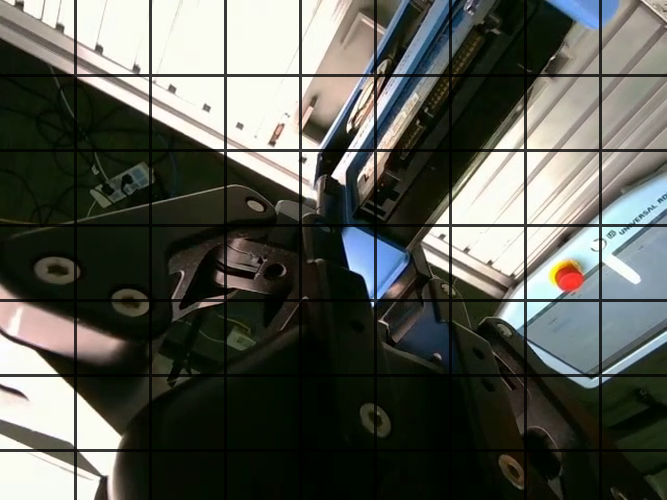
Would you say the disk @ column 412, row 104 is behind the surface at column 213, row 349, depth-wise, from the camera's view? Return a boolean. false
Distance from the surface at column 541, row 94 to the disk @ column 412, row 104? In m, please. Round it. 0.38 m
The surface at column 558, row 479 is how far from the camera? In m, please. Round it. 0.09 m
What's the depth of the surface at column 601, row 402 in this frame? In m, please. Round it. 1.92 m
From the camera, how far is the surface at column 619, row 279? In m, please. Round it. 0.51 m
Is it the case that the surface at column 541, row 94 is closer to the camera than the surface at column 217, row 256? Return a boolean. false
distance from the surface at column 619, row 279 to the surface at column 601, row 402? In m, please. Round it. 1.82 m
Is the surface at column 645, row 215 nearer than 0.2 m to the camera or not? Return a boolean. false
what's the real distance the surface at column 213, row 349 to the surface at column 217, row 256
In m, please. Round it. 1.80 m
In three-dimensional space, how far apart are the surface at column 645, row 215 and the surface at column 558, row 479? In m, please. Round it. 0.48 m
